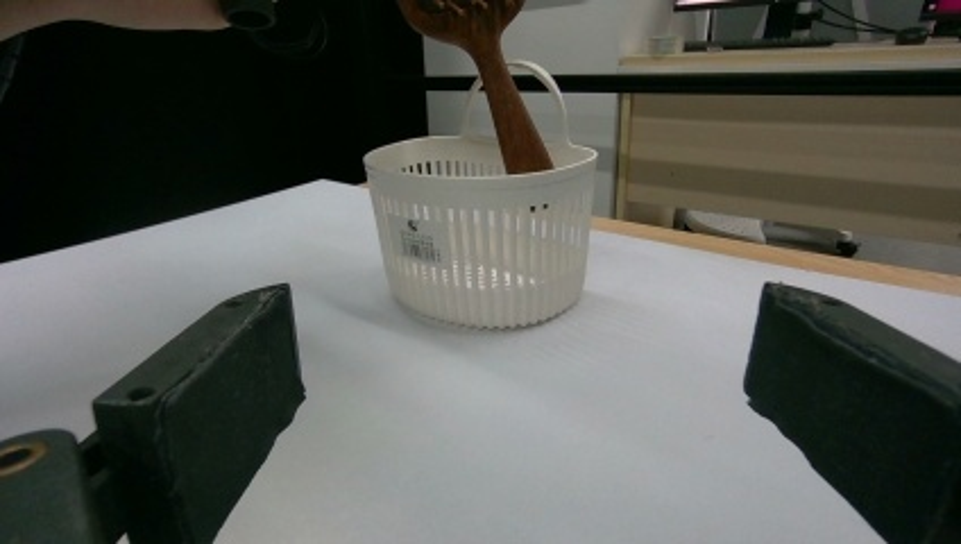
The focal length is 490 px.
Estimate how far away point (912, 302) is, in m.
0.322
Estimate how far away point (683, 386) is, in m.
0.256
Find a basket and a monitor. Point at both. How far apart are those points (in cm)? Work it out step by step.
Basket: pixel (481, 230), depth ≈ 28.2 cm
Monitor: pixel (783, 26), depth ≈ 153.8 cm
Difference across the image ≈ 121.3 cm
Depth difference = 153.8 - 28.2 = 125.6 cm
Distance = √(difference across the image² + depth difference²) = √(121.3² + 125.6²) = 174.6 cm
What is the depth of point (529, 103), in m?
1.591
